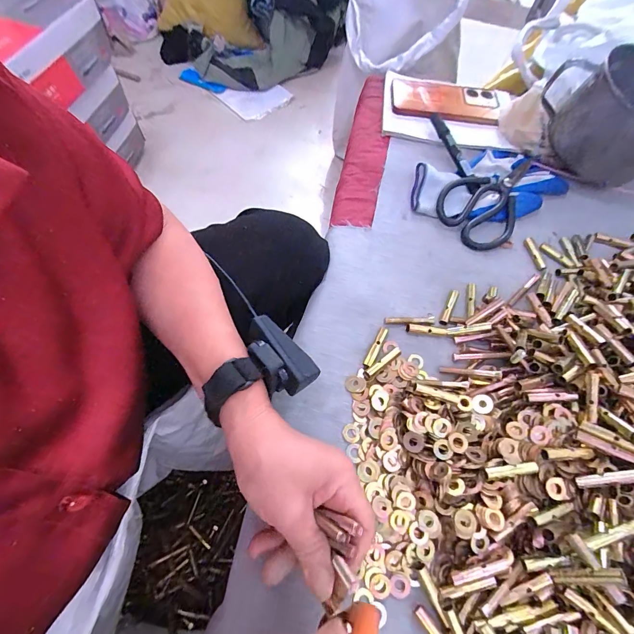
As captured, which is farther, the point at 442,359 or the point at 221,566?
the point at 221,566

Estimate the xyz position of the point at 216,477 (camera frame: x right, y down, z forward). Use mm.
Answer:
(-165, 264, 585)

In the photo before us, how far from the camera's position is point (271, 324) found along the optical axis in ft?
1.009

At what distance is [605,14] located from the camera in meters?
0.649

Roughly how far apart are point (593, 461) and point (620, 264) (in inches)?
9.39

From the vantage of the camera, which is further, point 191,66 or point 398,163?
point 191,66

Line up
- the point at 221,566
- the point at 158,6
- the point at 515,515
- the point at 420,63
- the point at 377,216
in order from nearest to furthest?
the point at 515,515
the point at 377,216
the point at 221,566
the point at 420,63
the point at 158,6

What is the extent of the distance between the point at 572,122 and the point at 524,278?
21.6cm

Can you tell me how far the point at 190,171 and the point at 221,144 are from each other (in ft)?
0.449

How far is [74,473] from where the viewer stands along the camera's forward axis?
228 millimetres

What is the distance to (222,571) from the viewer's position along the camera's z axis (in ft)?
1.675

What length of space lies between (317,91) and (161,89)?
1.562 ft

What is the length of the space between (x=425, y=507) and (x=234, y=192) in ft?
3.495

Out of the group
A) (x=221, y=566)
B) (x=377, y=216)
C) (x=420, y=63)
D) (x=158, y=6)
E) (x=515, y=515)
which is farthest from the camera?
(x=158, y=6)

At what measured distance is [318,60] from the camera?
108.0 cm

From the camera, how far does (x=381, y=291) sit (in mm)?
381

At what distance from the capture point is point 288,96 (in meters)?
1.089

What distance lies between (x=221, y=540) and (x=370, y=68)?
897 millimetres

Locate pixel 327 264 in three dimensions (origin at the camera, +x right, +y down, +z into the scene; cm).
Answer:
(1.2, -5.8, 39.7)

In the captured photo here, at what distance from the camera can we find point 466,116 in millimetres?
500

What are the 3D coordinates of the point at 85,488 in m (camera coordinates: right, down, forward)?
(-0.153, 0.114, 0.235)

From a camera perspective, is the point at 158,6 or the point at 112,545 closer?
the point at 112,545

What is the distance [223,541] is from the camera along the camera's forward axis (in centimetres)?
52.6
